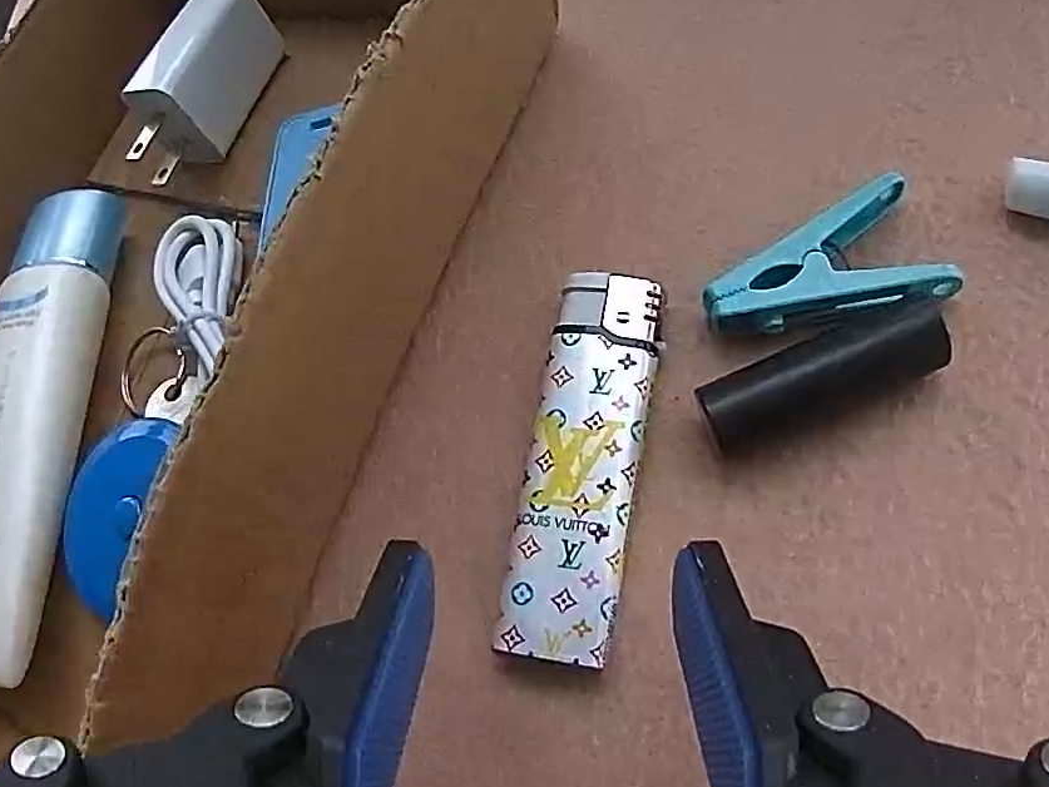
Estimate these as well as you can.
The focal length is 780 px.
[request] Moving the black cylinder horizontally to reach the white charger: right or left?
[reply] Left.
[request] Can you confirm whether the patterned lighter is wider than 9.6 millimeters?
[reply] Yes.
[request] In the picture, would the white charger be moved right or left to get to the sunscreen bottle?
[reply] Left.
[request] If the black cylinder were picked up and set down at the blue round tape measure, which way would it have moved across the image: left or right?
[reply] Left.
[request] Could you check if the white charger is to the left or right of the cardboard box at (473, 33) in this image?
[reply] Left.
